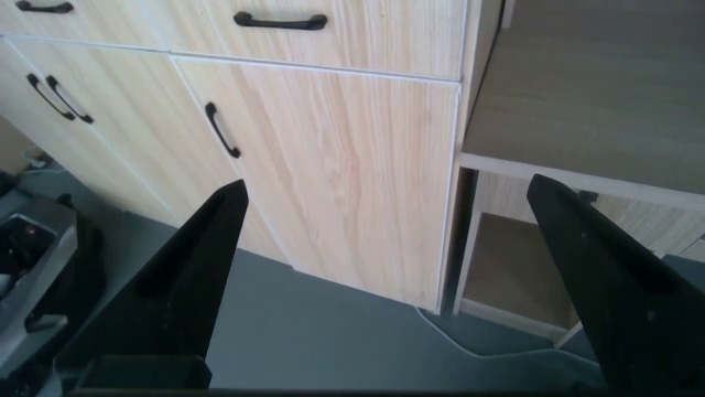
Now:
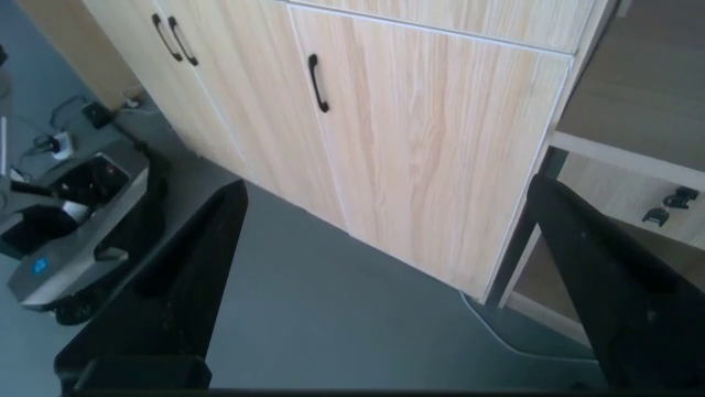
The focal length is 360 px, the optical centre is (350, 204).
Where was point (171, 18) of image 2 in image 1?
[49, 77]
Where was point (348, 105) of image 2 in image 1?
[258, 148]
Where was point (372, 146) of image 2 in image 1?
[293, 184]
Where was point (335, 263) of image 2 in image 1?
[285, 299]
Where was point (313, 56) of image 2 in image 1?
[210, 104]
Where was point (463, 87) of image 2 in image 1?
[365, 121]
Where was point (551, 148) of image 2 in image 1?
[462, 169]
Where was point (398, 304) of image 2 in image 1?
[355, 331]
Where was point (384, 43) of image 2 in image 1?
[278, 86]
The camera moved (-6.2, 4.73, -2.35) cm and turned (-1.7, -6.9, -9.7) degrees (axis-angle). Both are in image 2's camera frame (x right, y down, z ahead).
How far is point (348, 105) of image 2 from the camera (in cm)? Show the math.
Same point in image 1: (258, 148)
Lens distortion: small
Without the rotation = (258, 148) rotated by (1.7, 6.9, 9.7) degrees = (314, 127)
Parallax in x = 314 - 348 = -34 px
Pixels from centre = 314 - 350 = -36 px
Depth = (focal length * move right - pixels from centre * move ahead) / parallax = (360 * (-6.2) - (-36) * (-2.35)) / (-34) = (-2232 - 84.6) / (-34) = -2316.6 / (-34) = 68.1 cm
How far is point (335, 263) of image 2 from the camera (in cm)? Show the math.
Same point in image 1: (285, 299)
Lens distortion: small
Without the rotation = (285, 299) rotated by (1.7, 6.9, 9.7) degrees = (315, 278)
Parallax in x = 315 - 335 = -20 px
Pixels from centre = 315 - 350 = -35 px
Depth = (focal length * move right - pixels from centre * move ahead) / parallax = (360 * (-6.2) - (-35) * (-2.35)) / (-20) = (-2232 - 82.25) / (-20) = -2314.25 / (-20) = 115.7 cm
